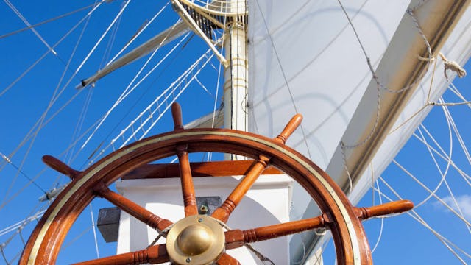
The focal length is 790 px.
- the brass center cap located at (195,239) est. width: 0.11 m.
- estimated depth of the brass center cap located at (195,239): 2.30 m.
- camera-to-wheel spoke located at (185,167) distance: 2.70 m.
